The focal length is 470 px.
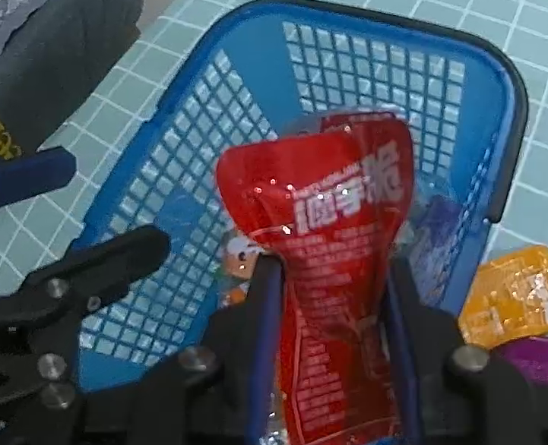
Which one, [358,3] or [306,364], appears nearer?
[306,364]

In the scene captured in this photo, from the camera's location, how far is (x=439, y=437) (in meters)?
0.067

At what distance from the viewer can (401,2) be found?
1.221 feet

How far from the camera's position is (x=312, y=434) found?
0.114m

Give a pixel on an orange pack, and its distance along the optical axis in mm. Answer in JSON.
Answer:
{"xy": [520, 296], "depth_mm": 256}

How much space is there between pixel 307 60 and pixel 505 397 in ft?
0.782

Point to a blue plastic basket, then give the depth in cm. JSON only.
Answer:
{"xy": [512, 121], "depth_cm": 17.9}

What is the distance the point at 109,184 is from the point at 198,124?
6.6cm

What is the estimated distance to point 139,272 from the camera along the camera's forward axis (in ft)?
0.473

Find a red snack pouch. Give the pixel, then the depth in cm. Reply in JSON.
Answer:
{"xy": [337, 243], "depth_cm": 11.9}

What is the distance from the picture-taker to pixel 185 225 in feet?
0.930

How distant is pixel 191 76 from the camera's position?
0.793ft

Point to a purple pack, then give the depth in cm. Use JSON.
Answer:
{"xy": [546, 357], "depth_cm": 23.8}

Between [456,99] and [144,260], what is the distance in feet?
0.593

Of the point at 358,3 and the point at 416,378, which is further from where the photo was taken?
the point at 358,3

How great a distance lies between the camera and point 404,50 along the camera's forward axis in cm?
22.1

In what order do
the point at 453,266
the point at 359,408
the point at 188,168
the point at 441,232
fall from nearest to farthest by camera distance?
1. the point at 359,408
2. the point at 453,266
3. the point at 441,232
4. the point at 188,168

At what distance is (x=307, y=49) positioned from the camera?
0.259m

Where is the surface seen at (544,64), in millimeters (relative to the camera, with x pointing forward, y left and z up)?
(312, -216, 121)

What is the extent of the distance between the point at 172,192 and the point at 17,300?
0.529 feet

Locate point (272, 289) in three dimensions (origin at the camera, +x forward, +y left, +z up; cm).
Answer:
(10.3, 0.0, -1.5)
